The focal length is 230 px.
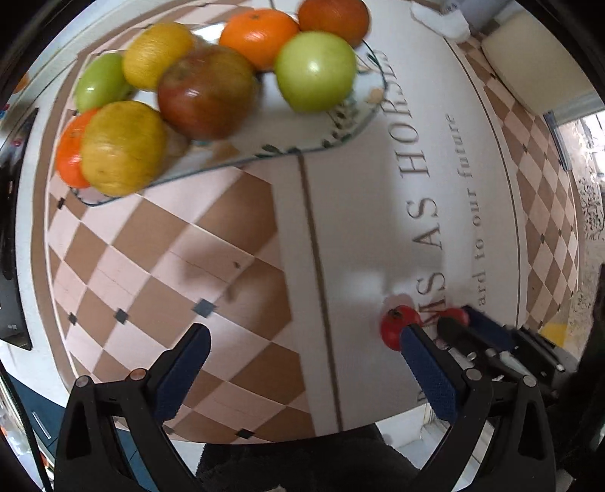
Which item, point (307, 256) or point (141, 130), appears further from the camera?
point (307, 256)

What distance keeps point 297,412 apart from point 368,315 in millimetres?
103

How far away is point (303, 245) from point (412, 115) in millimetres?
156

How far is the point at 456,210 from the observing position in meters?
0.171

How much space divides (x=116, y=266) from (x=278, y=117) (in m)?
0.175

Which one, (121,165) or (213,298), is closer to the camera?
(121,165)

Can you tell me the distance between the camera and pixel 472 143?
0.172 metres

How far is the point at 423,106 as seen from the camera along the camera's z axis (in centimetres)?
16.6

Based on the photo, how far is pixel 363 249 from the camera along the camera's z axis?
164 mm

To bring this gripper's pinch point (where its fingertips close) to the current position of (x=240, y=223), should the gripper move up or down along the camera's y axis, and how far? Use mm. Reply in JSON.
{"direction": "up", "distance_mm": 58}

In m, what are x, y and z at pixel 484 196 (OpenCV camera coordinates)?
(0.181, -0.060, 0.175)

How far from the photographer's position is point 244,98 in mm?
114

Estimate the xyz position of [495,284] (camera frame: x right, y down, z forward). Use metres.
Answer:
(0.198, 0.028, 0.180)

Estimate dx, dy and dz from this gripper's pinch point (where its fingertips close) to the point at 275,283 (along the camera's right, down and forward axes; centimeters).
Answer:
(-1.9, -1.7, 2.8)

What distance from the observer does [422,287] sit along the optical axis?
0.170 metres

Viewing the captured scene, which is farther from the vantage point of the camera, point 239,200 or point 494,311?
point 494,311

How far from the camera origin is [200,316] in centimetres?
15.4

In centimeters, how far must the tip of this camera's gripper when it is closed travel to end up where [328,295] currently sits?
3.7

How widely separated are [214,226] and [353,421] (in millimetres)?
203

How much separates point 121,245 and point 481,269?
32.4cm

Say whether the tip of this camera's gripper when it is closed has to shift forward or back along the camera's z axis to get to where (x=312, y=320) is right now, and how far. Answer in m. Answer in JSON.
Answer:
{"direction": "forward", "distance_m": 0.032}

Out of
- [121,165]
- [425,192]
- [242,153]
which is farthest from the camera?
[425,192]

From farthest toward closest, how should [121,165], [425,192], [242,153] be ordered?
[425,192]
[242,153]
[121,165]

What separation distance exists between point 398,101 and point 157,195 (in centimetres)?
22.0

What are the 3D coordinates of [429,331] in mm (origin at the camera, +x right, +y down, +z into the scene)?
(107, 63, 171)

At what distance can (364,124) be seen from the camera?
6.16 inches

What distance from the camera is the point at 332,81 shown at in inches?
4.32
